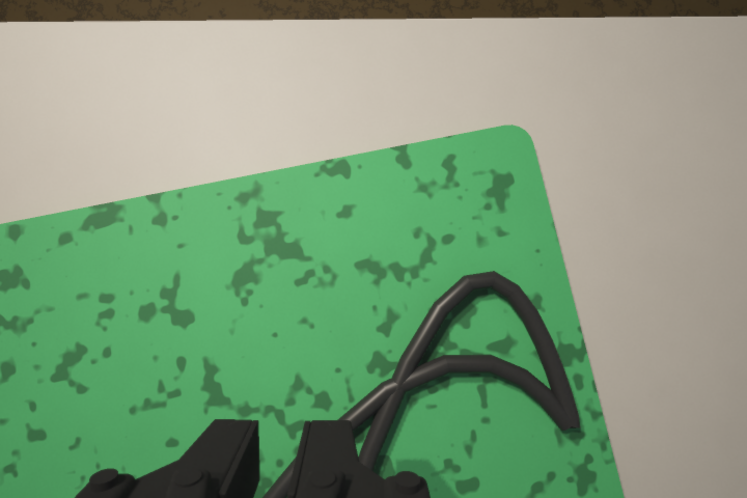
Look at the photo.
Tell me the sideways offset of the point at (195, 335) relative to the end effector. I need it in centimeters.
4.0 centimeters left

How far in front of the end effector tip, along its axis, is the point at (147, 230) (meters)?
0.063 meters

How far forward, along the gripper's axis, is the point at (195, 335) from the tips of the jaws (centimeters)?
5.4 centimeters

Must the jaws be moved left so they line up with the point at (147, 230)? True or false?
True

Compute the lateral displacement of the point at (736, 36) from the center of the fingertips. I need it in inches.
6.5 inches right

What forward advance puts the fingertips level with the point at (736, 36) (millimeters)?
83 millimeters

